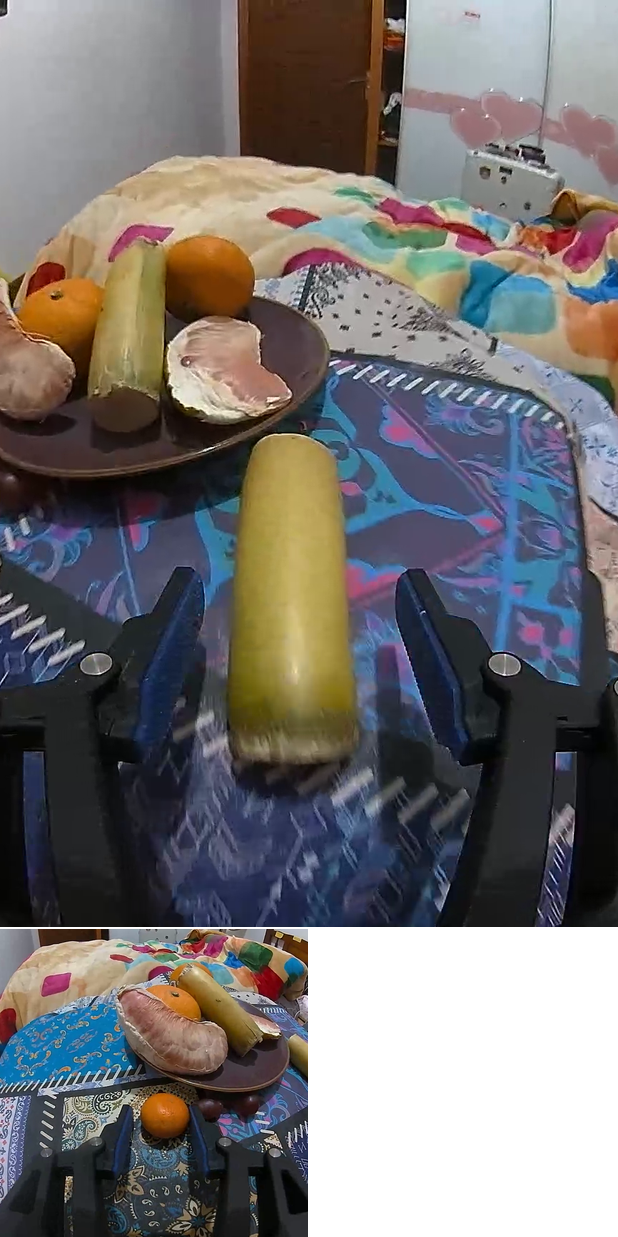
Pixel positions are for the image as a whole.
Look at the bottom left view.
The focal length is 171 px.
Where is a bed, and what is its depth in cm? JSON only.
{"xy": [72, 1042], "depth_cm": 18.2}
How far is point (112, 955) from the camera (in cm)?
48.2
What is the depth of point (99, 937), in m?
1.364
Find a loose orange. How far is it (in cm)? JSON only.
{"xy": [165, 1115], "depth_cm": 10.3}
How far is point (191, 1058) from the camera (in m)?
0.125
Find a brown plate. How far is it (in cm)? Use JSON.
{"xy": [252, 1065], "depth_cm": 15.8}
